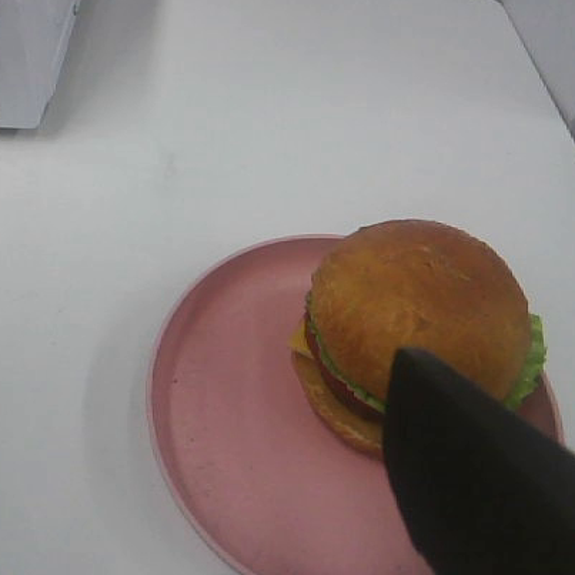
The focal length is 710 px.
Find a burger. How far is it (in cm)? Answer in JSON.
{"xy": [420, 331], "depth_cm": 30.8}
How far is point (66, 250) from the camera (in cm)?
45.7
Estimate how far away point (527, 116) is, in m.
0.55
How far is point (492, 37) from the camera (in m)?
0.62
